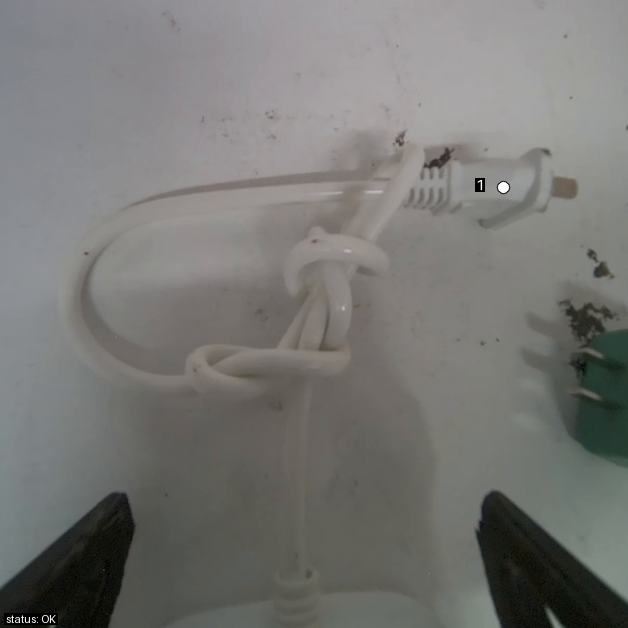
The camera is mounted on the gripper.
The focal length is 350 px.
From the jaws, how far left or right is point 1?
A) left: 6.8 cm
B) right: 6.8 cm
B
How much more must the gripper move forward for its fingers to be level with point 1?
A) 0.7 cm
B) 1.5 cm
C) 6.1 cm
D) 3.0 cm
C
